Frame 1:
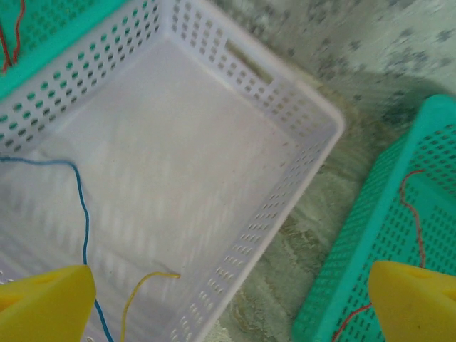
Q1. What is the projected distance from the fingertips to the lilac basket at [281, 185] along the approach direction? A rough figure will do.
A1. Something like 220 mm.

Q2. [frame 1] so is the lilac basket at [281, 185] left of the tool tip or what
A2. No

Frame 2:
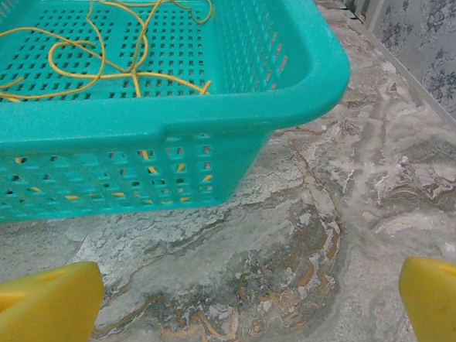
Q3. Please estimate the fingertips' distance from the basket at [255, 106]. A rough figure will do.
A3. 51 mm away.

